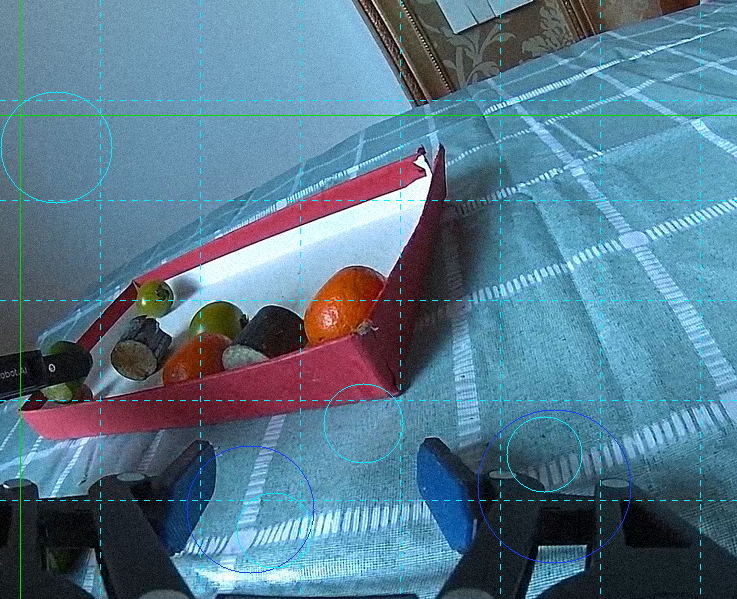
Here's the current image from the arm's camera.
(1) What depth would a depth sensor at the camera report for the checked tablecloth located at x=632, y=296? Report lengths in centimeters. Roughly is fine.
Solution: about 19 centimetres
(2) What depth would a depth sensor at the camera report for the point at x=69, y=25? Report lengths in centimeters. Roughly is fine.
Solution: about 76 centimetres
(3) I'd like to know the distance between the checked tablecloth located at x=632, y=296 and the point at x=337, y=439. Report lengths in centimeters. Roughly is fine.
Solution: about 13 centimetres
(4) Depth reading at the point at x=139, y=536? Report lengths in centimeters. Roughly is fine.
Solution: about 7 centimetres
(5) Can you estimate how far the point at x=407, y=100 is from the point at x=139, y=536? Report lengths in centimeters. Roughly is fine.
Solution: about 94 centimetres
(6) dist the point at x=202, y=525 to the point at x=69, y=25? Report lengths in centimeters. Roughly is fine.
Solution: about 98 centimetres
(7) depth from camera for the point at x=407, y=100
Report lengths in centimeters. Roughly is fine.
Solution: about 91 centimetres
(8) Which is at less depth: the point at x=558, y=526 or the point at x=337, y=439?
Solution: the point at x=558, y=526
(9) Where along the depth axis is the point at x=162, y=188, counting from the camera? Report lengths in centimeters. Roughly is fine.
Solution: about 92 centimetres
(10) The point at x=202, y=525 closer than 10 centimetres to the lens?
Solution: no
